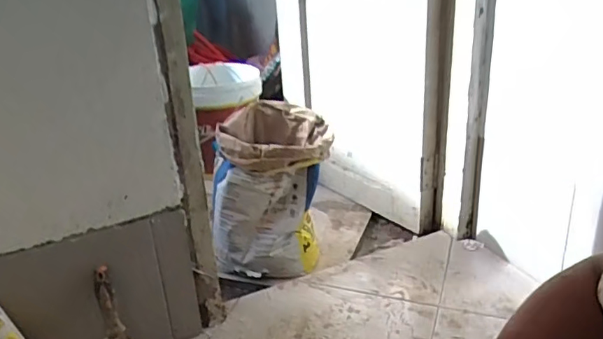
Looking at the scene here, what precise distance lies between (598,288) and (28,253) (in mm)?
814

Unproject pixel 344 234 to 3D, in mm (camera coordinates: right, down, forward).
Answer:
(121, 181, 1493)

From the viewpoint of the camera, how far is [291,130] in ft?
4.219

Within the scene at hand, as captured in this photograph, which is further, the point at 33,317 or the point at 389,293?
the point at 389,293

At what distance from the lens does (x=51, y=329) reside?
0.910 meters

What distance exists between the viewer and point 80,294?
0.914 m

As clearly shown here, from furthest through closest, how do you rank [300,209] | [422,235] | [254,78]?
[254,78]
[422,235]
[300,209]

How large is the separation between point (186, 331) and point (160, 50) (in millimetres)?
541

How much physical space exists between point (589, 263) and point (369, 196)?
1.284 m

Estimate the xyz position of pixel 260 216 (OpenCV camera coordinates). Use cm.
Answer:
(-9.5, 11.0, 123.9)

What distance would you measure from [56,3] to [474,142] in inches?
38.70

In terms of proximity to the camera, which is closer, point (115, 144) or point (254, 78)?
point (115, 144)

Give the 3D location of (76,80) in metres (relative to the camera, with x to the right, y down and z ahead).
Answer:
(-0.348, -0.138, 0.824)

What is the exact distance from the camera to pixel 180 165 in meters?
0.952

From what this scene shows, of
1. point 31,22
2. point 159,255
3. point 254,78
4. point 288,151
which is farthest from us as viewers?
point 254,78

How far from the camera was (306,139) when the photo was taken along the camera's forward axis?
1.269 metres

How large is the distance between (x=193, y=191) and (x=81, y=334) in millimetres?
312

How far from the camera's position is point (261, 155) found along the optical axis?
1126 mm

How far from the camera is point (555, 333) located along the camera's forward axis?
15.35 inches

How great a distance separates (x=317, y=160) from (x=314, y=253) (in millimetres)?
295

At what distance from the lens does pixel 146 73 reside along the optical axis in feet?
2.822

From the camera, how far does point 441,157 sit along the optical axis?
1.407 metres

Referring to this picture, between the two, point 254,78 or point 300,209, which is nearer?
point 300,209
